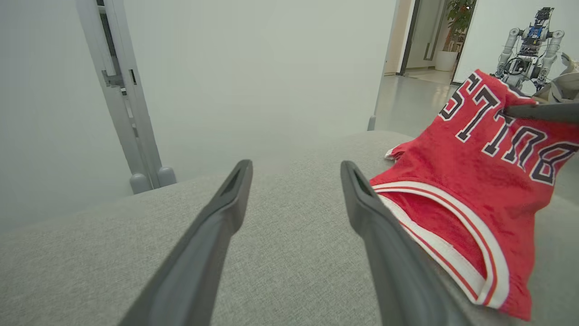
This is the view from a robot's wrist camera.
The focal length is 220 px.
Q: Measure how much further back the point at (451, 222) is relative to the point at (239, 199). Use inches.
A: About 5.7 inches further away.
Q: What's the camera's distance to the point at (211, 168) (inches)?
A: Around 28.4 inches.
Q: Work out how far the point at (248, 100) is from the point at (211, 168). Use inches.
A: I'd say 9.9 inches.
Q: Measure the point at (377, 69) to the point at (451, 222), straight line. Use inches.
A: About 37.0 inches apart.
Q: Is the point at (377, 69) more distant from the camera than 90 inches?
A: No
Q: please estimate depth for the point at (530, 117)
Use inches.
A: It's roughly 8.7 inches from the lens.
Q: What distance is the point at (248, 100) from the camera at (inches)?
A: The depth is 27.7 inches.
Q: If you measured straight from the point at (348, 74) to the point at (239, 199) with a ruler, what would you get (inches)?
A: Around 37.3 inches, point to point.
